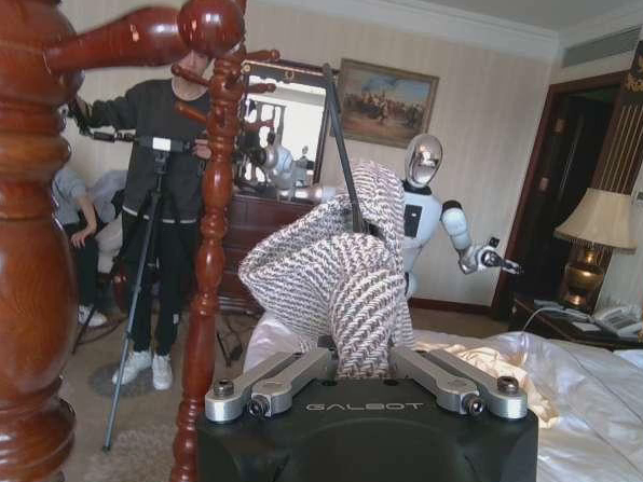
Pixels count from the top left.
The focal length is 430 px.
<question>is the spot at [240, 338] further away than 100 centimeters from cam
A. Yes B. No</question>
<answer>A</answer>
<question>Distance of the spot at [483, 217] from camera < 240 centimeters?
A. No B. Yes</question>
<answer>A</answer>
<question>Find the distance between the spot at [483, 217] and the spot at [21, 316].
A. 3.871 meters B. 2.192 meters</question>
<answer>A</answer>
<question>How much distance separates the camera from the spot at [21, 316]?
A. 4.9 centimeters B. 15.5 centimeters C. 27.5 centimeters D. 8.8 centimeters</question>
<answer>C</answer>
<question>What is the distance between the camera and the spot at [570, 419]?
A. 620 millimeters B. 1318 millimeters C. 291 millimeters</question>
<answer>B</answer>
